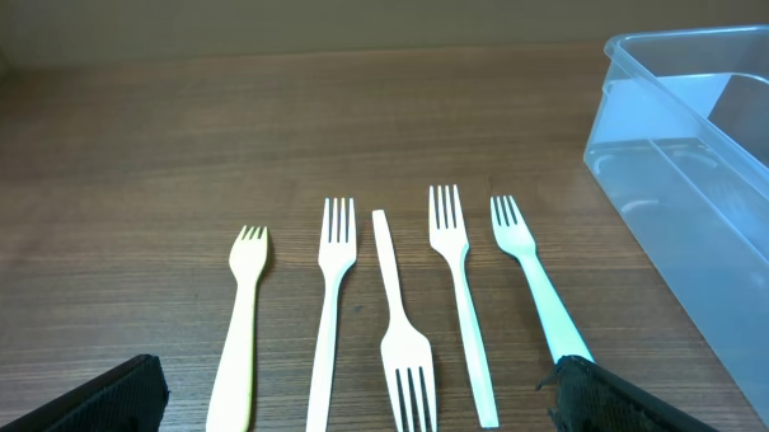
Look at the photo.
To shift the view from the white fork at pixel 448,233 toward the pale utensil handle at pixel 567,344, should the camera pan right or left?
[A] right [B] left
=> A
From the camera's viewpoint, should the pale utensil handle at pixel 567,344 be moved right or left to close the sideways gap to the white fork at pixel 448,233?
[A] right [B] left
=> B
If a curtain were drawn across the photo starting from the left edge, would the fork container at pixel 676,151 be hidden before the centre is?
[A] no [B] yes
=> A
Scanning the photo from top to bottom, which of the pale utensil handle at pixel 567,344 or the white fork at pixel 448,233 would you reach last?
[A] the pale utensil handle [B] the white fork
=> A
